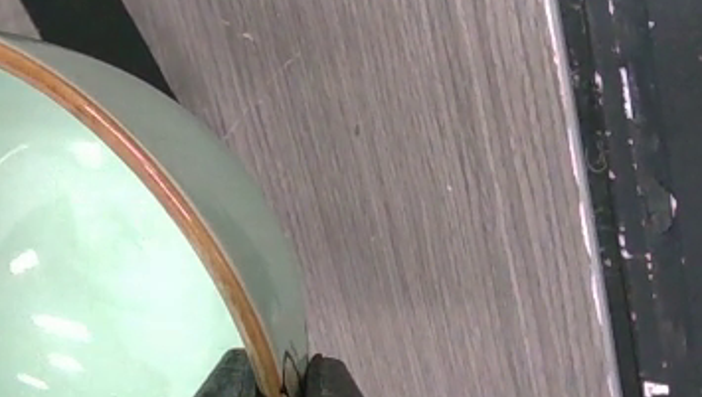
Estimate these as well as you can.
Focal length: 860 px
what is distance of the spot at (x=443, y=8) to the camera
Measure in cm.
30.9 cm.
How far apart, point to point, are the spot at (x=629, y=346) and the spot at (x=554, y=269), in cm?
3.9 cm.
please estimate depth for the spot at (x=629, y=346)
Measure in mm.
315 mm.
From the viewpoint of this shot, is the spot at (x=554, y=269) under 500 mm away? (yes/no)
Yes.
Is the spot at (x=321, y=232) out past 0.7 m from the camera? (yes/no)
No.
